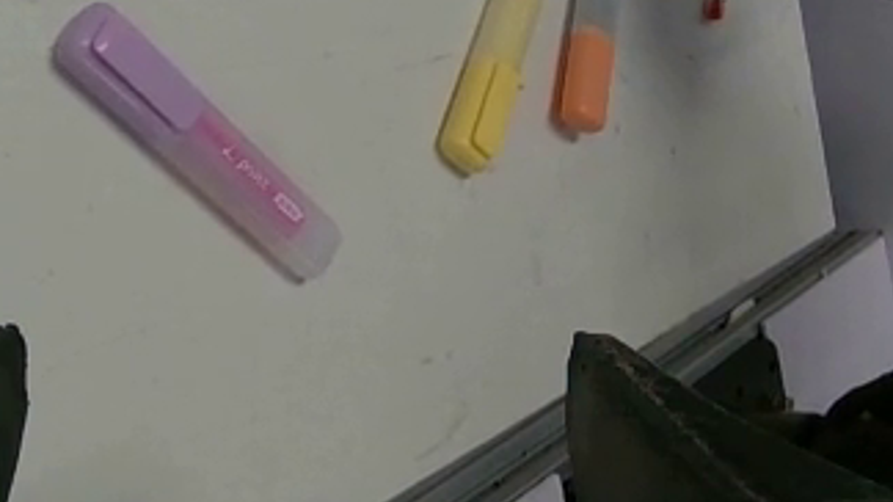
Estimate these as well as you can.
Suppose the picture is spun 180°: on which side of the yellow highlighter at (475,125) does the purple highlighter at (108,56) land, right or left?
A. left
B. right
B
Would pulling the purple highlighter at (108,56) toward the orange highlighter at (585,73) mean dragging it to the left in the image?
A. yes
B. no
B
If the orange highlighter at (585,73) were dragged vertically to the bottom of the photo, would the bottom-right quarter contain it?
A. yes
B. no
A
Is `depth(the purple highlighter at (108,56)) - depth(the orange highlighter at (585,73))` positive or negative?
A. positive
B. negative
B
